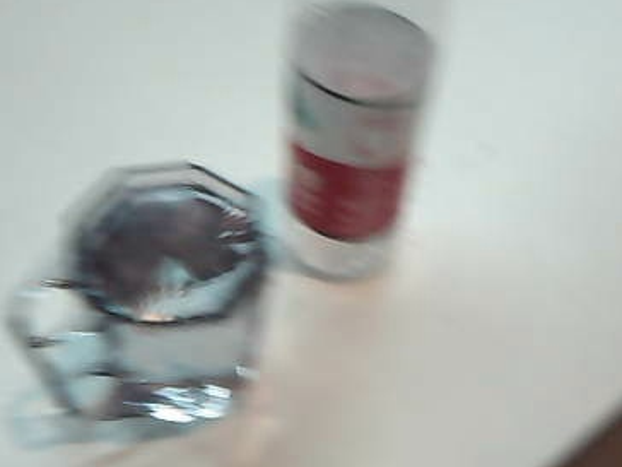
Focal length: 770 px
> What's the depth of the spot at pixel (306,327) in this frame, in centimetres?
About 40.1 cm.
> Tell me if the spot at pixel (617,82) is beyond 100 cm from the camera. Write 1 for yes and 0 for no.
0
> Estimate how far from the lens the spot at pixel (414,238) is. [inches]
About 17.5 in.
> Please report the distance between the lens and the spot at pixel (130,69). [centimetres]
About 51.2 cm.
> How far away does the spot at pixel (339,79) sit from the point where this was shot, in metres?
About 0.322 m.
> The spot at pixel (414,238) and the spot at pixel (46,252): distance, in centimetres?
About 20.4 cm.
